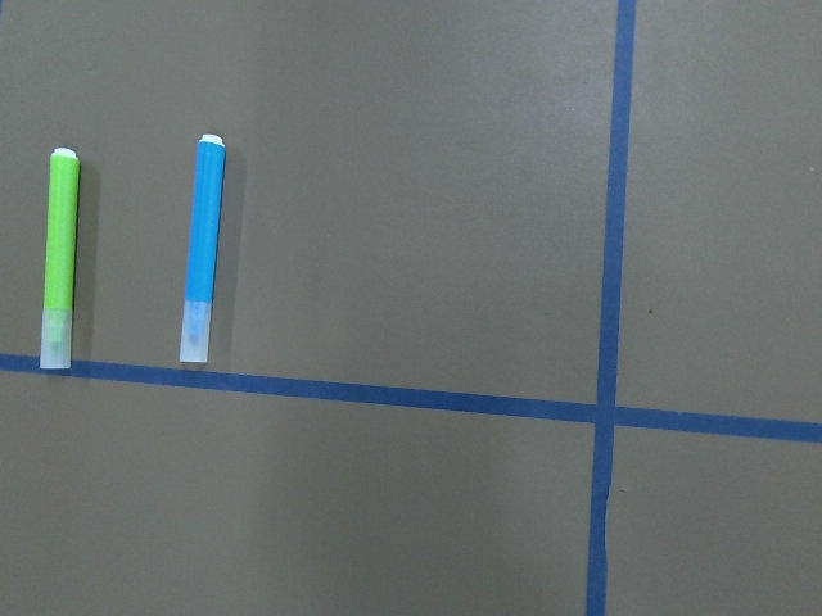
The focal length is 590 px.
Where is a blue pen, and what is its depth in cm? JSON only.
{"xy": [209, 148], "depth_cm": 34.5}
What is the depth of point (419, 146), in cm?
34.5
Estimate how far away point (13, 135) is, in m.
0.376
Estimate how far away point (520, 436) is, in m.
0.322
